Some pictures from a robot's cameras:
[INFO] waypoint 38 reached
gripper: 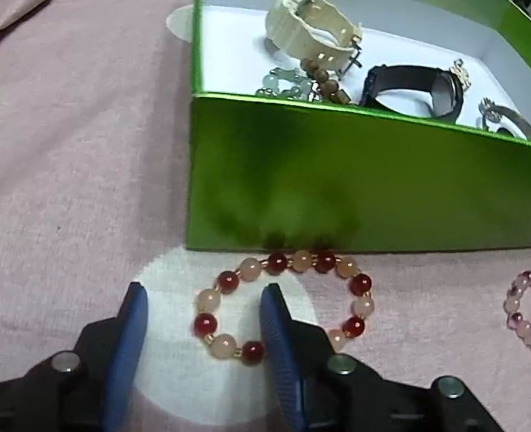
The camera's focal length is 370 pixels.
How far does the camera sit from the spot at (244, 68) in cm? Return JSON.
{"answer_cm": 20.7}
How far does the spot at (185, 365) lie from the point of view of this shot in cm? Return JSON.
{"answer_cm": 11.5}
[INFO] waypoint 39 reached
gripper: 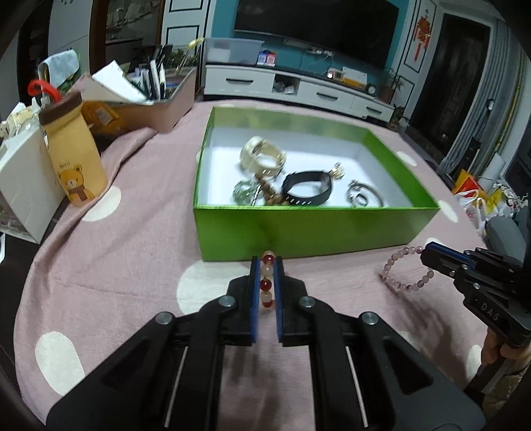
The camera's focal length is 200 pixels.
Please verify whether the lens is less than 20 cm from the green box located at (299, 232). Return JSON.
{"answer": true}
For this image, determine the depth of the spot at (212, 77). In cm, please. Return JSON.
{"answer_cm": 142.4}
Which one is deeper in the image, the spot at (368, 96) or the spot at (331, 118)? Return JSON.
{"answer": "spot at (368, 96)"}
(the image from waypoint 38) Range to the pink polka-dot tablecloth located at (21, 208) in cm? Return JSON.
{"answer_cm": 13.1}
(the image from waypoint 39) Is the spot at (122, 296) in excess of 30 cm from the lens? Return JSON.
{"answer": false}
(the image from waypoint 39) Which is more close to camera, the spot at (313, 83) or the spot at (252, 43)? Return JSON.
{"answer": "spot at (252, 43)"}
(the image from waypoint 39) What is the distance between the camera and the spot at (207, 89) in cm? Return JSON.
{"answer_cm": 150.1}
